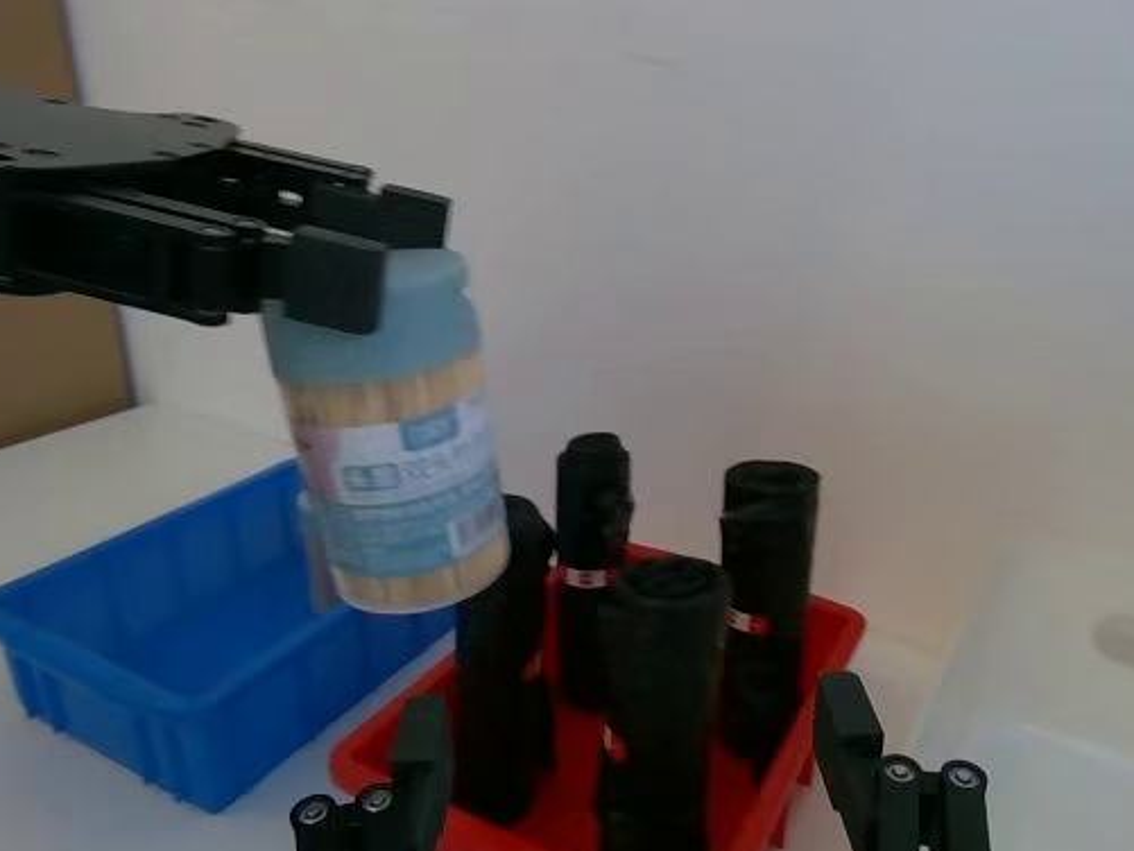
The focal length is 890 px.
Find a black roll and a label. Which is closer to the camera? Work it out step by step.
Black roll: at (664, 607), depth ≈ 32.5 cm
Label: at (406, 490), depth ≈ 20.4 cm
Compare the depths: 20.4 < 32.5
Closer to the camera: label
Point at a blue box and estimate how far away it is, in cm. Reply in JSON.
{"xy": [175, 646], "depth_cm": 55.3}
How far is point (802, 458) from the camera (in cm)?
58.1
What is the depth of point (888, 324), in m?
0.525
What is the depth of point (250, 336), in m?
0.812
